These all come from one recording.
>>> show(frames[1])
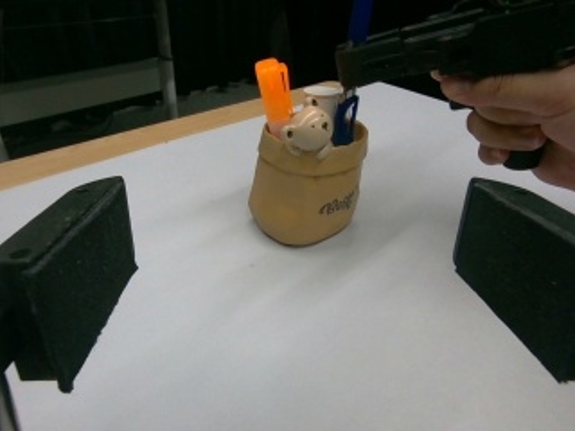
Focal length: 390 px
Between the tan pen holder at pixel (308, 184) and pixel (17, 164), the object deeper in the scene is pixel (17, 164).
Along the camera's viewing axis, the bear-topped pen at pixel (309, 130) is 0.235 m out.
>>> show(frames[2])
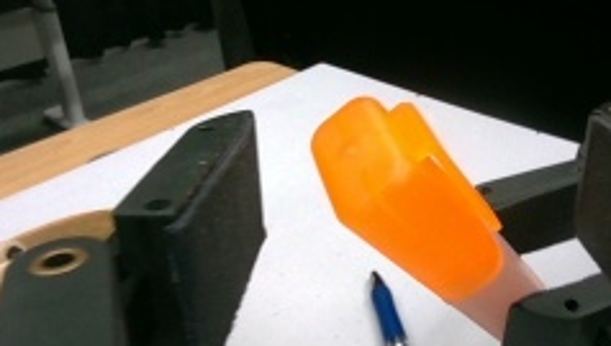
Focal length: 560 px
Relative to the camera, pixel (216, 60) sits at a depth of 2.378 m.
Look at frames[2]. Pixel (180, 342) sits 0.081 m from the camera.
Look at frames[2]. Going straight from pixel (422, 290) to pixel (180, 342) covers 0.255 m.
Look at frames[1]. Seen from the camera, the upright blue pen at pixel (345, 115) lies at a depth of 0.271 m.
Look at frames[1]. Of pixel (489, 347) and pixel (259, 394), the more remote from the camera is pixel (489, 347).
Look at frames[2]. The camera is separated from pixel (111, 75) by 2.254 m.
